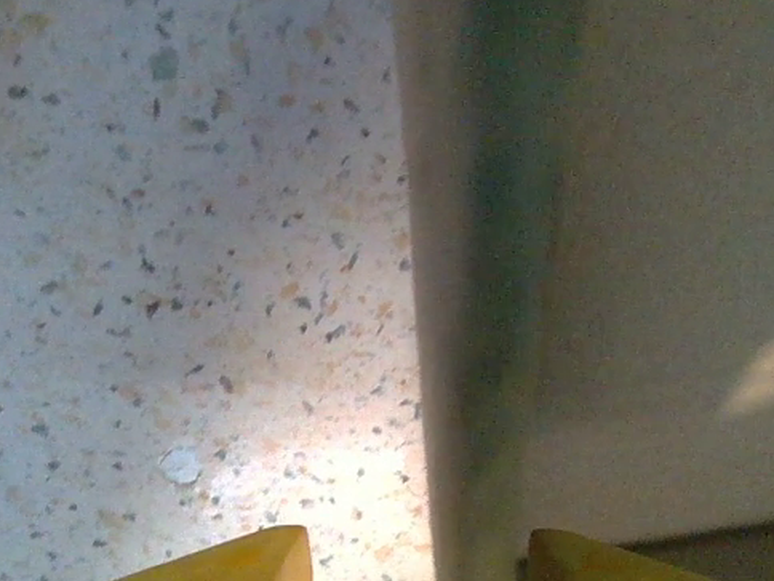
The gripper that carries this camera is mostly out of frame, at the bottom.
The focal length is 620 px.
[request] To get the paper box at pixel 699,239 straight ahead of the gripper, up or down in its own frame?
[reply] up
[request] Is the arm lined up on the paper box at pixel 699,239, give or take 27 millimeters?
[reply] no
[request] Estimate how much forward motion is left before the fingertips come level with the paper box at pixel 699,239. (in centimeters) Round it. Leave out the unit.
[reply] 4
